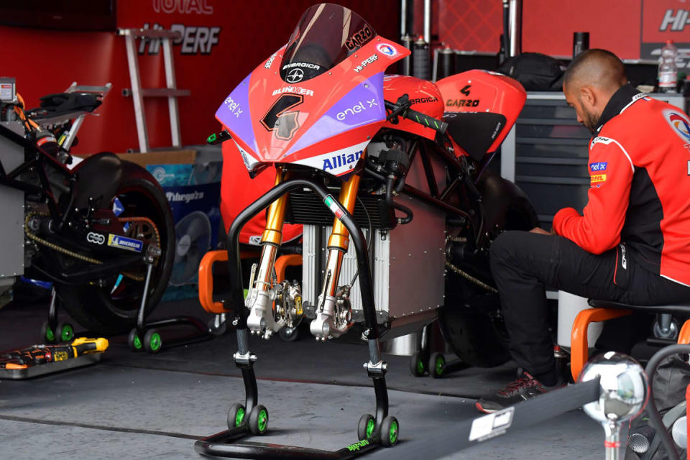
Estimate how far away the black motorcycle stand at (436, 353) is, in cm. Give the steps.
Opposite edges: (425, 325), (456, 371)
Physical size ≈ 21.8 cm
Size in the image = √((456 − 425)² + (371 − 325)²) = 55 px
Focal length ≈ 2100 px
Distance = focal length × physical size / size in the image = 2100 × 21.8 / 55 = 832.4 cm
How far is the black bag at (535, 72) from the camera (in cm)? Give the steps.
Opposite edges: (498, 69), (563, 74)
Physical size ≈ 33.6 cm
Size in the image = √((563 − 498)² + (74 − 69)²) = 65 px
Distance = focal length × physical size / size in the image = 2100 × 33.6 / 65 = 1085.5 cm
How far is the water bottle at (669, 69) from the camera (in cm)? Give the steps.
Opposite edges: (668, 40), (667, 91)
Physical size ≈ 24.6 cm
Size in the image = √((668 − 667)² + (91 − 40)²) = 51 px
Distance = focal length × physical size / size in the image = 2100 × 24.6 / 51 = 1012.9 cm
